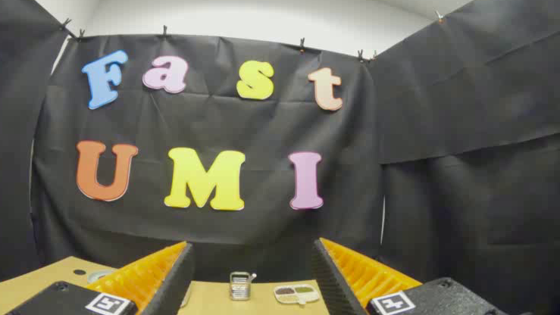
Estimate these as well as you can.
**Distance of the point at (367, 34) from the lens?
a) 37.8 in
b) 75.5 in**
b

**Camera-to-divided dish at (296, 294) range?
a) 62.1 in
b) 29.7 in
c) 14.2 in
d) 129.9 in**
b

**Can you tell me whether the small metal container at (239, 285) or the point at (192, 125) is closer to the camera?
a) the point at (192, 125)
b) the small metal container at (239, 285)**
b

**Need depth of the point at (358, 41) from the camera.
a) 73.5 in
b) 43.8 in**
a

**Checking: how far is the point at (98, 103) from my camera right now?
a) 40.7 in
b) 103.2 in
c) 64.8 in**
a

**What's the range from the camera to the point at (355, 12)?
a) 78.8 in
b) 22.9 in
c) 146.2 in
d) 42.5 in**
a

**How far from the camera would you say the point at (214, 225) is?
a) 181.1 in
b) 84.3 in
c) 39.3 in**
c

